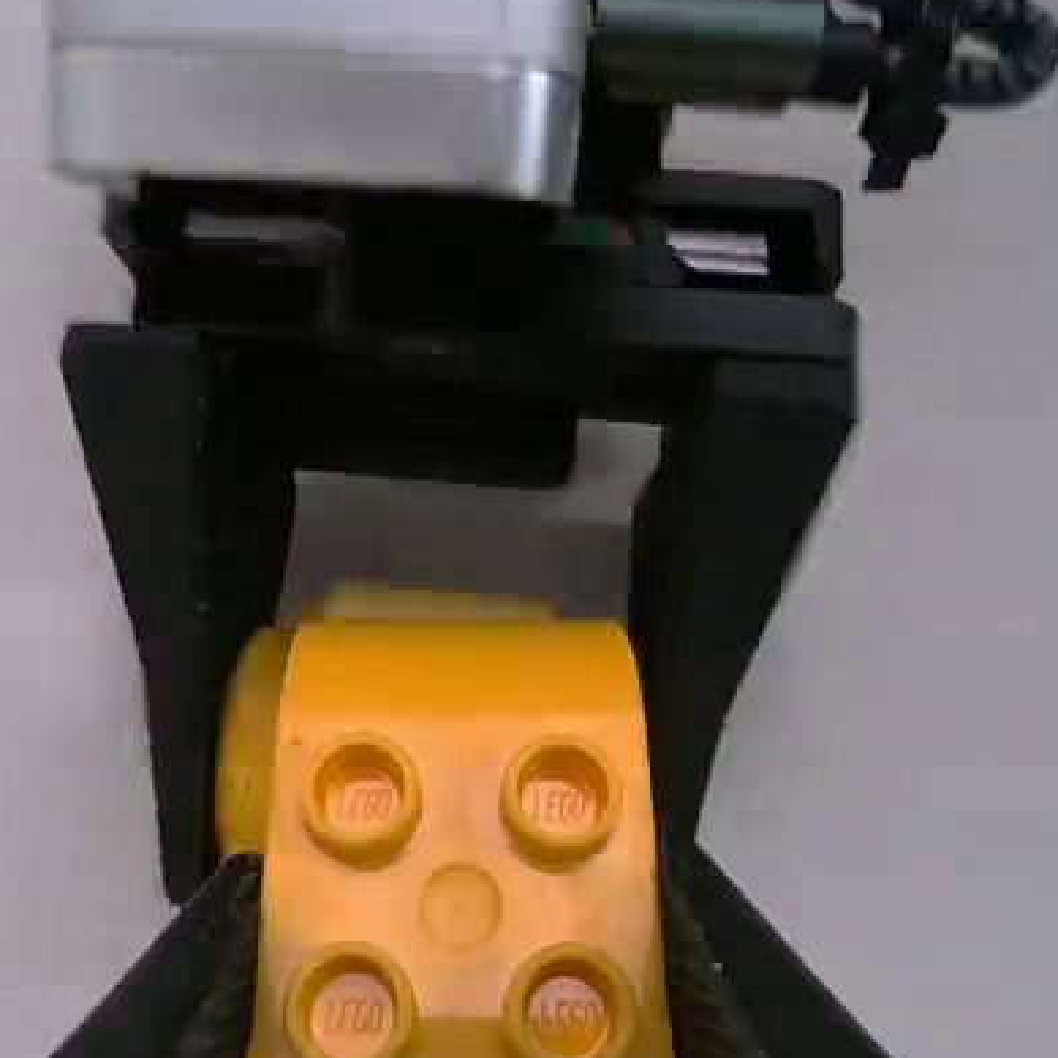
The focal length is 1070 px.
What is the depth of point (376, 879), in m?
0.083
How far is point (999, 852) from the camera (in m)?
0.168
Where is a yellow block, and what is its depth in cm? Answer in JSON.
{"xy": [461, 961], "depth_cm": 8.0}
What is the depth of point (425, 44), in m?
0.082
